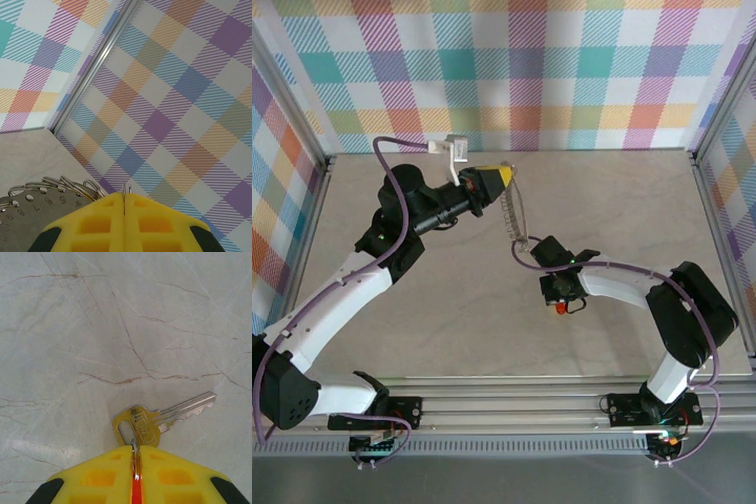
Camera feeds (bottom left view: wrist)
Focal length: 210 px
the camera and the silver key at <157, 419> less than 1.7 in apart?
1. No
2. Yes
1
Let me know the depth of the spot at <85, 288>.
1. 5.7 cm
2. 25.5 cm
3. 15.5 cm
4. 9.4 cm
4
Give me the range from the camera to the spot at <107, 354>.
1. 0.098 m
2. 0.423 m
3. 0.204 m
1
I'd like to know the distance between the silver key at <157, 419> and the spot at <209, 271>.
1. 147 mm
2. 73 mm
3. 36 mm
2
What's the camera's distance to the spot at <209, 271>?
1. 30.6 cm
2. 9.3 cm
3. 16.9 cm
2
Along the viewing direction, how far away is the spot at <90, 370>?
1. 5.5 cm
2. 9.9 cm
2
